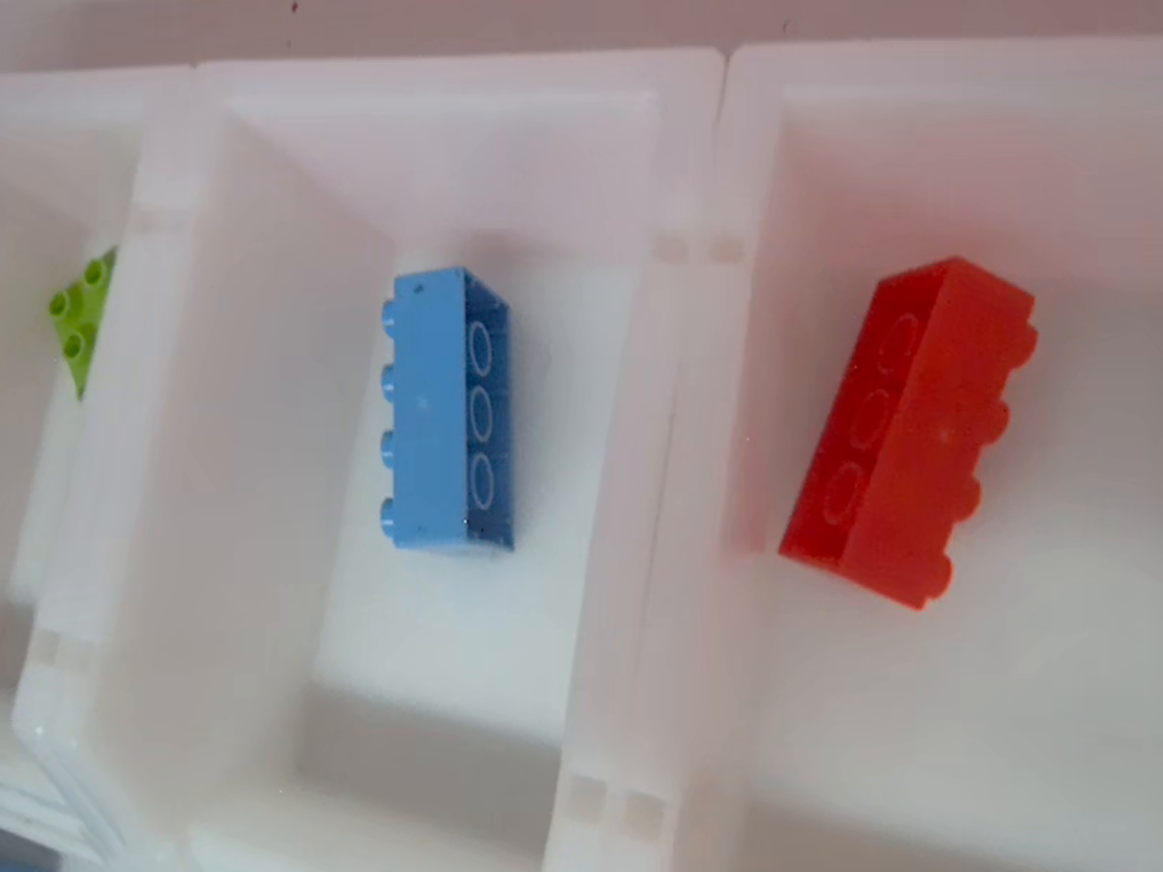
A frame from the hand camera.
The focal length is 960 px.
Question: Hey, the place where the red lego located at (943, 344) is: how would the blue brick located at (450, 325) have to move to get there, in the camera's left/right, up/down and forward/back? In centimetres, please.
Answer: right by 10.1; down by 0.8; back by 4.4

Question: Does the blue brick located at (450, 325) span less than 6 centimetres in width? Write 1 for yes and 0 for no.
Answer: 1

